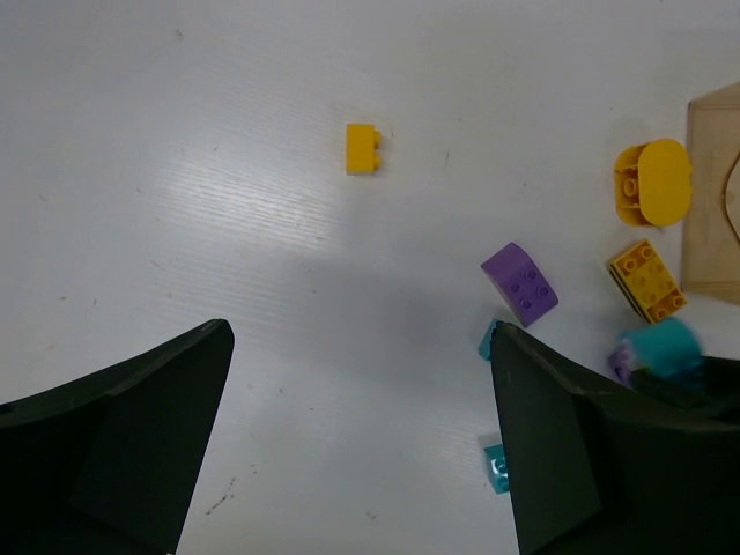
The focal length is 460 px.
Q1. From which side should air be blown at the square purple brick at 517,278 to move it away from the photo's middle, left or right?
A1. left

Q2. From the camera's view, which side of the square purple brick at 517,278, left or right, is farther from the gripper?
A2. right

